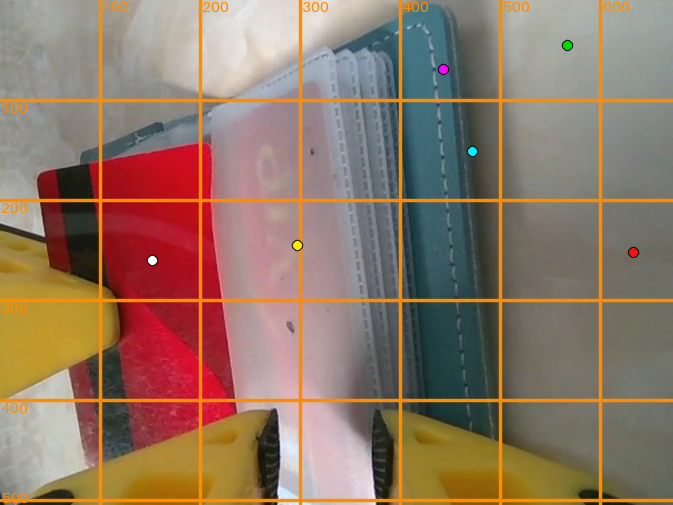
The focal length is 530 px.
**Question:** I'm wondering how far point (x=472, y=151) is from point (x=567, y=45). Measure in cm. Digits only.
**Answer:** 2.2

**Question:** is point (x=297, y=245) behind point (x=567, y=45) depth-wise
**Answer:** yes

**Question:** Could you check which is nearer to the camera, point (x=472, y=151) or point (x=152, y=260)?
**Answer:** point (x=472, y=151)

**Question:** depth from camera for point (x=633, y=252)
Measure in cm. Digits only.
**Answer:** 7.7

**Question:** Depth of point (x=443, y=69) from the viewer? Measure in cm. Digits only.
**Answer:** 8.5

